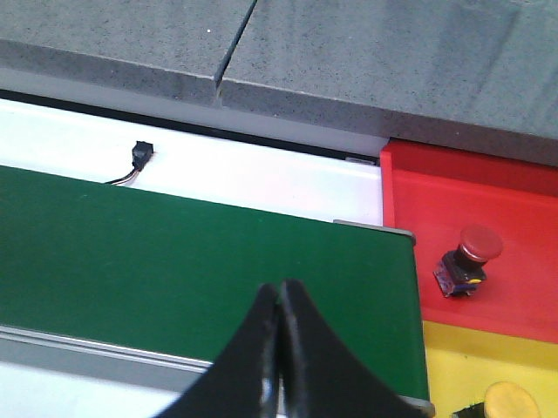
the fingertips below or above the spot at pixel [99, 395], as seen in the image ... above
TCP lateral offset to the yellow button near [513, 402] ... right: 15.9 cm
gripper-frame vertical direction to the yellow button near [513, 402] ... down
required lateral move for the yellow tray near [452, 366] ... right
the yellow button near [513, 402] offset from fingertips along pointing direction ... 13.2 cm
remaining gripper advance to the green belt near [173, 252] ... 22.2 cm
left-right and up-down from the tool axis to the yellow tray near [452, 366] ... right: 15.5 cm; down: 20.8 cm
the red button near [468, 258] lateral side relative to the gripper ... right
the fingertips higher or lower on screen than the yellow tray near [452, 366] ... higher
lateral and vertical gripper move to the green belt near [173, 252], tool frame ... left: 9.0 cm; down: 9.8 cm
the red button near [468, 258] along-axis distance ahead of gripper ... 26.0 cm
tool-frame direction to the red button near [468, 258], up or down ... down
